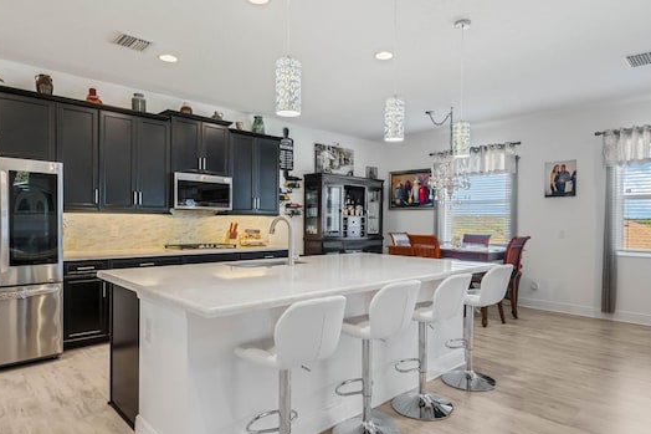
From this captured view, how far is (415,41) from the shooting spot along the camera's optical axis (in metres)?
3.50

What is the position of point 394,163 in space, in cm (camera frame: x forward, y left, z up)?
(787, -133, 102)

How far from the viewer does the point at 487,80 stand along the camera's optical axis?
4481 mm

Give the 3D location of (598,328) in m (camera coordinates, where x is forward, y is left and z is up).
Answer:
(4.84, -3.24, -1.33)

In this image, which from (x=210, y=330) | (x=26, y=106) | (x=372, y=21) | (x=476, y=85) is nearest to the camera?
(x=210, y=330)

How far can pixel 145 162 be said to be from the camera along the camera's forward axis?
4643 mm

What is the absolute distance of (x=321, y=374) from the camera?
2.48 m

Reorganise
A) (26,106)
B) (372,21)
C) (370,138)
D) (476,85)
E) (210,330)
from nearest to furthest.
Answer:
(210,330)
(372,21)
(26,106)
(476,85)
(370,138)

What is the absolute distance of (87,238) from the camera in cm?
450

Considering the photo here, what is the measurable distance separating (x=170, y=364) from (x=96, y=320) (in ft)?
8.43

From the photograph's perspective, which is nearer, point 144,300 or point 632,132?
point 144,300

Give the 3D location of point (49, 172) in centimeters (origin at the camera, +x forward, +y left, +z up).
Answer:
(366, 250, 40)

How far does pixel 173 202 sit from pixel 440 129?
179 inches

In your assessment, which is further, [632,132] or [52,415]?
[632,132]

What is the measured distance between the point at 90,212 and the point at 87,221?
1.07 ft

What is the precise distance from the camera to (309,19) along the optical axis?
3.11m

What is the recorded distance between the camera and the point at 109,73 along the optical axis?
4.31 m

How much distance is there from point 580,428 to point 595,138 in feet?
14.1

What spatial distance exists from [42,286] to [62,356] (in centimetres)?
69

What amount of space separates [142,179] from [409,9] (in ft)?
10.9

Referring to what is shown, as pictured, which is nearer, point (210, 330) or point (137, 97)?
point (210, 330)

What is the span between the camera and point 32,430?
239 centimetres

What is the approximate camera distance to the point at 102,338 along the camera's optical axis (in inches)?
161
